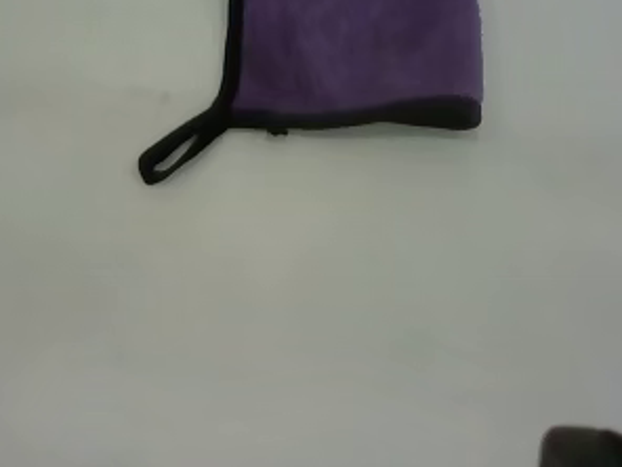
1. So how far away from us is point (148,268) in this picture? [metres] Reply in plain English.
The distance from the camera to point (148,268) is 0.515 metres.
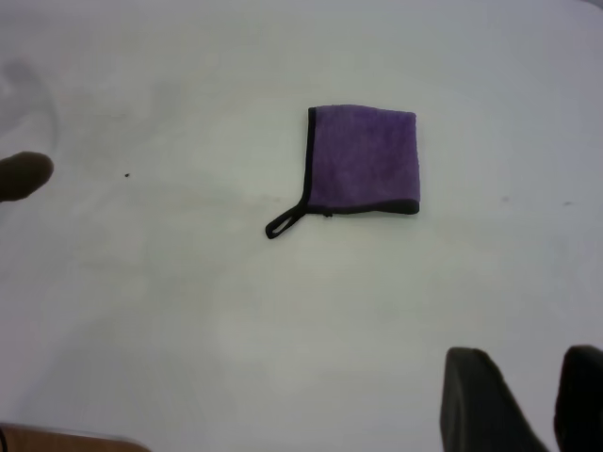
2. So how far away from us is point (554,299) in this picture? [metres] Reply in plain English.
The distance from the camera to point (554,299) is 0.510 metres.
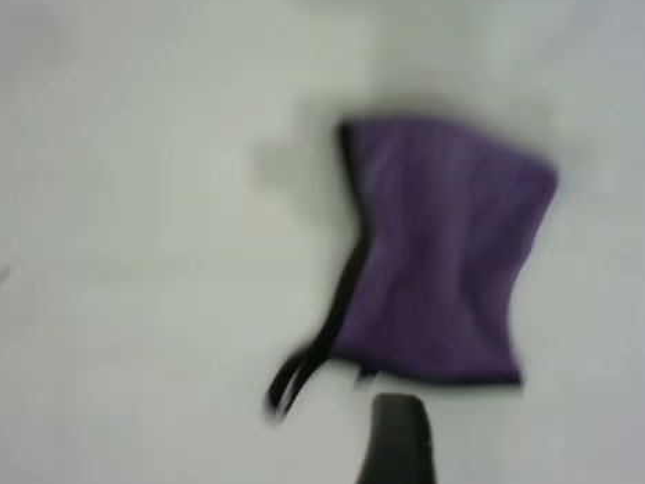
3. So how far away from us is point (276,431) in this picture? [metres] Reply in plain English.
The distance from the camera to point (276,431) is 0.437 metres.
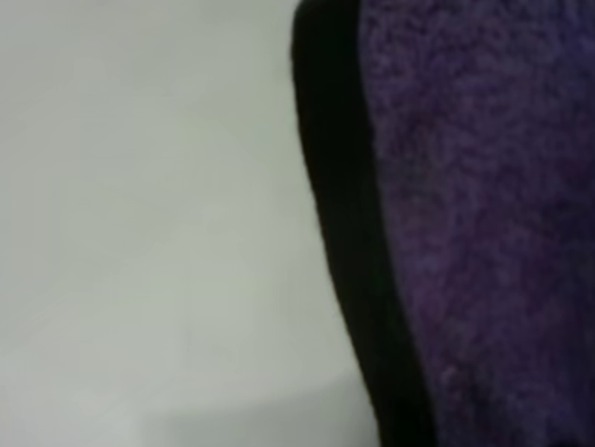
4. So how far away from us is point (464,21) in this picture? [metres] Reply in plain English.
The distance from the camera to point (464,21) is 0.110 metres.
